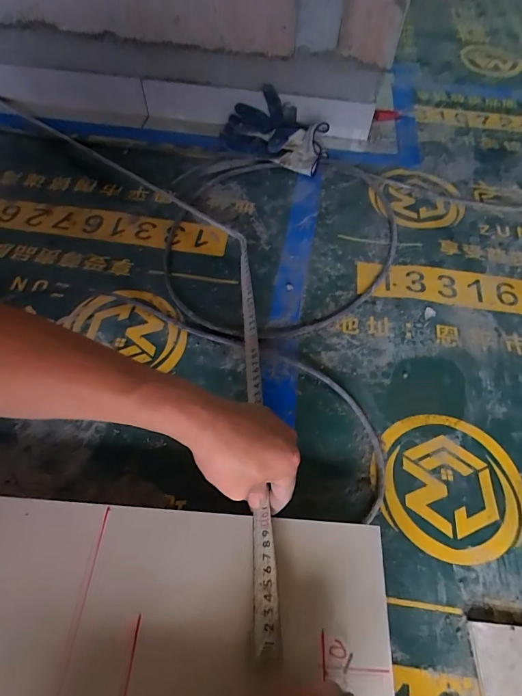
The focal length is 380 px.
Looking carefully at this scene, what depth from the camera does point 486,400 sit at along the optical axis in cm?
48.0

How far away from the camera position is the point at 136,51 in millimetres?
689

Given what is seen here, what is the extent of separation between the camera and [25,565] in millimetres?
329

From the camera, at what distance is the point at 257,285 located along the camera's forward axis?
571 mm

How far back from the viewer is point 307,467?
1.404ft

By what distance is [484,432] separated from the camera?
46.0cm

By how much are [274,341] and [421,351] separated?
0.201 metres

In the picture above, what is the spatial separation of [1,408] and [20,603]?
165 millimetres

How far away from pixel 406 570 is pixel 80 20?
0.901 metres

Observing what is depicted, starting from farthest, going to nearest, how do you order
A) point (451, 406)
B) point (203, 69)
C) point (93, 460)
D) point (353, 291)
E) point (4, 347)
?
point (203, 69) → point (353, 291) → point (451, 406) → point (93, 460) → point (4, 347)

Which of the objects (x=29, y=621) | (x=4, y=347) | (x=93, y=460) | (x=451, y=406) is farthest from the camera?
(x=451, y=406)

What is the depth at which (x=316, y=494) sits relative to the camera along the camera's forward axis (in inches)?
16.21

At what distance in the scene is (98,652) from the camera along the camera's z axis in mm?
299

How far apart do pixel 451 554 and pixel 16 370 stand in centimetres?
43.7

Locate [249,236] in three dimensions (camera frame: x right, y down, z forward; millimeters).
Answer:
(-18, -182, 618)

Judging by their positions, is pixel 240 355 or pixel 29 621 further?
pixel 240 355

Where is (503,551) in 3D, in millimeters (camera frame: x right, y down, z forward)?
(249, 209, 391)

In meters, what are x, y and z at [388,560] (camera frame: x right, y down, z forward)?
(0.130, 0.216, 0.387)

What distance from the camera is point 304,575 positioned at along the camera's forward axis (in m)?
0.334

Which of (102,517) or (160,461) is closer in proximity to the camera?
(102,517)

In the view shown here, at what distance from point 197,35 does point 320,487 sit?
0.743 meters

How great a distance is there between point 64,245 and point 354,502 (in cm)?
55.0
